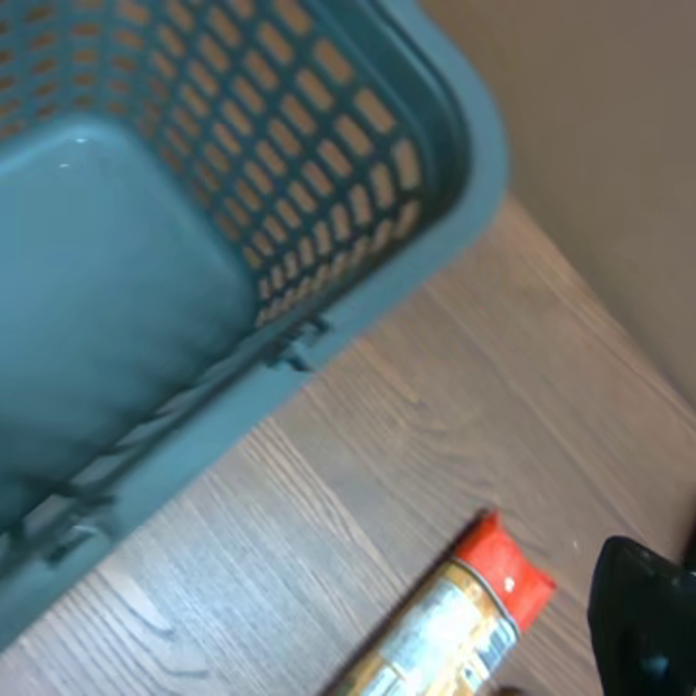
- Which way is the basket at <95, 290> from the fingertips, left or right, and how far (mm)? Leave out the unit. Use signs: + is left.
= 131
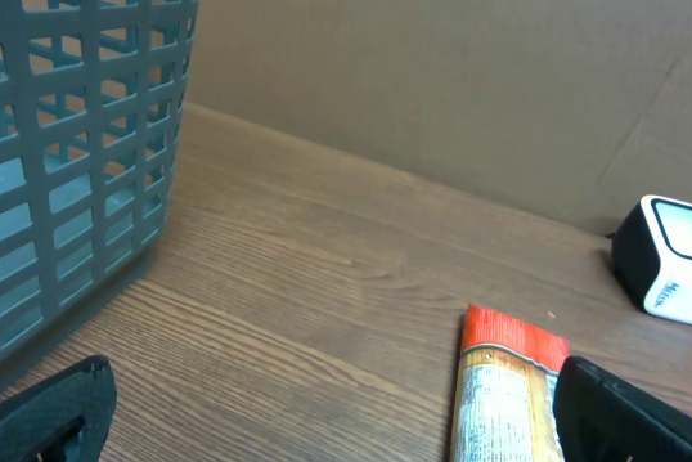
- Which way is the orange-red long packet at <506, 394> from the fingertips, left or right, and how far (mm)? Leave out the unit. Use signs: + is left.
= -117
